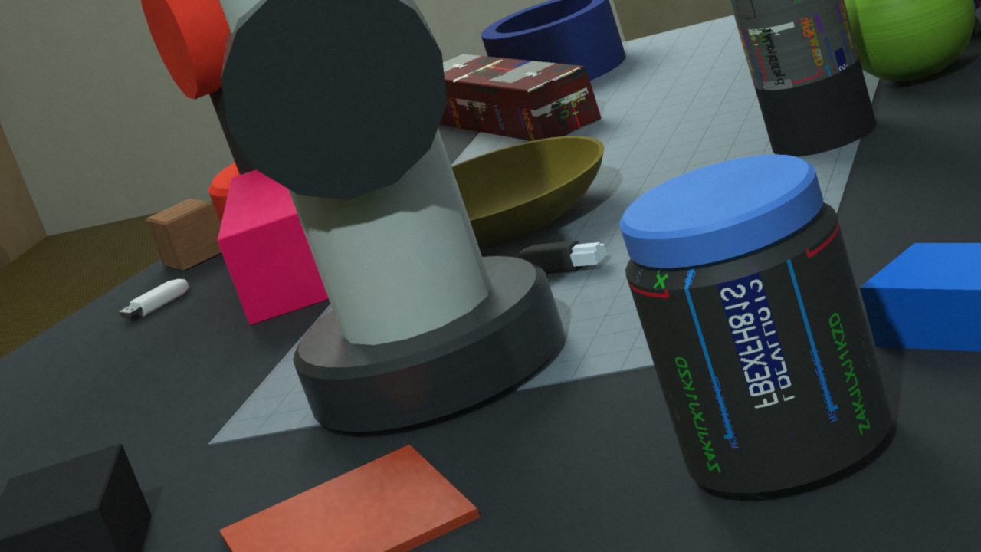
### Could you estimate how far the plug @ (155, 299) is from the camera in metres? Round it.
From where the picture was taken, the plug @ (155, 299) is about 1.2 m away.

### Compute the norm of the vector from the tile @ (360, 511) to point (183, 203). Answer in metres. Round it.
In the real scene, the tile @ (360, 511) and point (183, 203) are separated by 0.5 m, point to point.

### Any idea how far point (57, 94) is from the box @ (517, 97) in metres? Round it.
The actual distance between point (57, 94) and the box @ (517, 97) is close to 3.9 m.

### How far are point (444, 128) and point (879, 383) from each other in metres? Round it.
The estimated distance from point (879, 383) to point (444, 128) is 0.7 m.

### Distance between point (220, 40) and point (744, 18) please
Answer in metres. Round it.
The distance separating point (220, 40) and point (744, 18) is roughly 0.4 m.

### how far between point (792, 49) and the block @ (185, 234)
Answer in metres. Round it.
Measured in 3D, the distance from point (792, 49) to the block @ (185, 234) is 0.4 m.

### How far is the tile @ (360, 511) from me, looking through this camera in metres? Round it.
Measured from the camera, the tile @ (360, 511) is 0.8 m away.

### Depth estimate for point (183, 203), please. Answer in metres. Round it.
The scene depth at point (183, 203) is 1.3 m.

